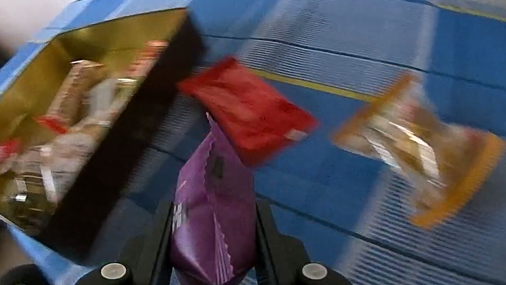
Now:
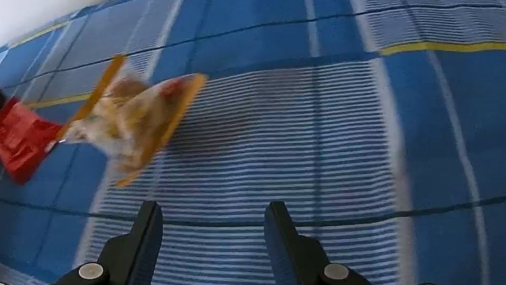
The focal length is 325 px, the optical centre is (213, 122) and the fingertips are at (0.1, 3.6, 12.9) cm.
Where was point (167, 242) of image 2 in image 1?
out of view
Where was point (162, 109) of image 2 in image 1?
[465, 159]
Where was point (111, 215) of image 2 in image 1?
[387, 245]
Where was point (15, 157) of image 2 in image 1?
[249, 133]
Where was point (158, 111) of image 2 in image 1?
[463, 160]
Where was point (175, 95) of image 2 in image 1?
[476, 148]
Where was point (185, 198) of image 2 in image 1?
[455, 246]
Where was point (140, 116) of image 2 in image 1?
[454, 161]
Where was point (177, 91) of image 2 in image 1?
[477, 144]
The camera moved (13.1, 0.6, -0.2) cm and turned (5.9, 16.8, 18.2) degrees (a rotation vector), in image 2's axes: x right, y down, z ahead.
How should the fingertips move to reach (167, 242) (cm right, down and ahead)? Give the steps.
In image 1: out of view, so can't triangulate
Depth by eye ≈ 16.1 cm
Right of the camera ≈ -2.4 cm
Down from the camera ≈ 6.3 cm
From the fingertips = (right, down, depth) − fingertips = (-2.4, 6.3, 16.1) − (0.1, 3.6, 12.9) = (-2.5, 2.7, 3.2) cm
If I closed now, would that point be between the fingertips? no
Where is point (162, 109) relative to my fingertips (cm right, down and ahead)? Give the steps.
In image 1: (465, 159)
Lens distortion: too large to triangulate
Depth by eye ≈ 18.5 cm
Right of the camera = (x − centre x) × depth / focal length = (162 − 213) × 18.5 / 325 = -2.9 cm
Down from the camera = (y − centre y) × depth / focal length = (109 − 122) × 18.5 / 325 = -0.7 cm
From the fingertips = (right, down, depth) − fingertips = (-2.9, -0.7, 18.5) − (0.1, 3.6, 12.9) = (-3.0, -4.3, 5.6) cm
If I closed now, would that point be between the fingertips? no
